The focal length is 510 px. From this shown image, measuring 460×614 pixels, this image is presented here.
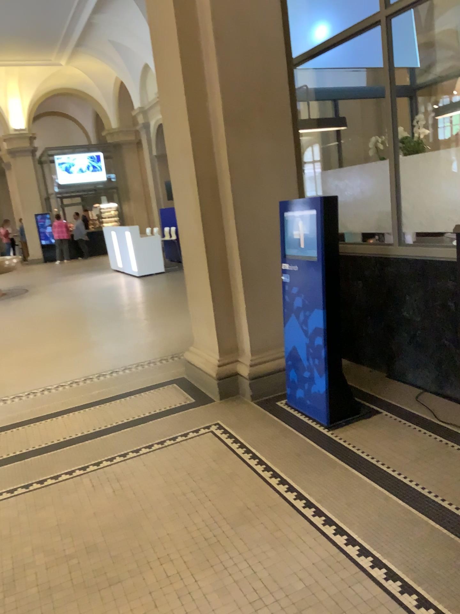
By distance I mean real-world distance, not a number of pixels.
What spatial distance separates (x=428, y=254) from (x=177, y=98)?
207 centimetres

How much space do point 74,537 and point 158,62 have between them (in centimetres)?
314

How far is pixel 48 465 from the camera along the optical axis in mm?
3135

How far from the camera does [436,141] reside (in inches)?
145

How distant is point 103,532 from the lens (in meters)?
2.40

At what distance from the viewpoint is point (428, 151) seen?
3277 mm

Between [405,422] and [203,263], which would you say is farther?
[203,263]

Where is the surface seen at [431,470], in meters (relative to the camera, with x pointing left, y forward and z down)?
(-1.00, 2.57, 0.83)

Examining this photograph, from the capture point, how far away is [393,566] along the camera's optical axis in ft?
6.47

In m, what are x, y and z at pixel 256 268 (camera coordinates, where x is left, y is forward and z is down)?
(-0.19, 3.76, -0.27)

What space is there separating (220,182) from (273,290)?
0.87m

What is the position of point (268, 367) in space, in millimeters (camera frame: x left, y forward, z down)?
(-283, 3883, 468)

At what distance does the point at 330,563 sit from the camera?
6.64ft

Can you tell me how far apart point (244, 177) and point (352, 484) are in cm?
214

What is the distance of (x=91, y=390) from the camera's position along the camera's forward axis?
14.2ft

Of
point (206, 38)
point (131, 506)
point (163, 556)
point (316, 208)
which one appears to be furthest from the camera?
point (206, 38)

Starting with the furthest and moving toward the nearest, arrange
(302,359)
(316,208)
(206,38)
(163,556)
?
(206,38) → (302,359) → (316,208) → (163,556)

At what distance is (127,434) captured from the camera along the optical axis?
3.44 meters

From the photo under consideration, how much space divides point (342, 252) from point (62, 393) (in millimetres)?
2629

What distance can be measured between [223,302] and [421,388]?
1.54 meters

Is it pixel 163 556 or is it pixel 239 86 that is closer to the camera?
pixel 163 556

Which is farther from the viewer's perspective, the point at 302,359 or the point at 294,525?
the point at 302,359

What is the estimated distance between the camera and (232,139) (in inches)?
139
